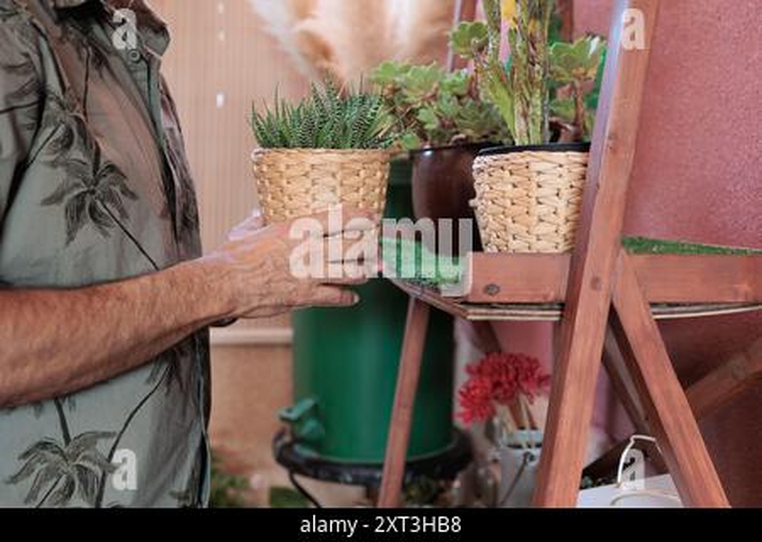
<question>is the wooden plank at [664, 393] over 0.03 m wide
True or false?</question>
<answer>true</answer>
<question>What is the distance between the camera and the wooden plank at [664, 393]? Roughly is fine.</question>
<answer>1.2 m</answer>
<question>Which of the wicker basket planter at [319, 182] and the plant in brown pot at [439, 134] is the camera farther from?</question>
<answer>the plant in brown pot</answer>
